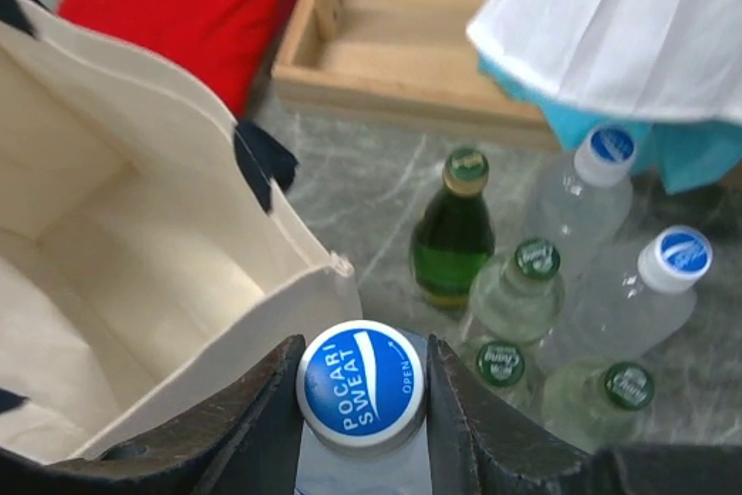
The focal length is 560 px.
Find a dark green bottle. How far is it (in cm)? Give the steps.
Position in the image: (454, 232)
Edges: (423, 212), (494, 246)
Apparent size = sqrt((494 - 423)**2 + (246 - 212)**2) = 79 px
Actual size ~ 5.8 cm
Depth = focal length * actual size / apparent size = 560 * 5.8 / 79 = 41.1 cm
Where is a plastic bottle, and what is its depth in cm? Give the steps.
Position in the image: (577, 208)
Edges: (547, 165), (619, 227)
Apparent size = sqrt((619 - 547)**2 + (227 - 165)**2) = 95 px
Actual size ~ 6.1 cm
Depth = focal length * actual size / apparent size = 560 * 6.1 / 95 = 36.0 cm
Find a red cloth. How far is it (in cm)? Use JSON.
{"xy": [205, 4], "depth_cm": 57.2}
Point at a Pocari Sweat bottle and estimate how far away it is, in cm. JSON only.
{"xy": [360, 384], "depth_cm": 12.7}
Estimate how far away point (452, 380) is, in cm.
11.0
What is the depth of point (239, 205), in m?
0.383
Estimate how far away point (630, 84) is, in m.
0.213
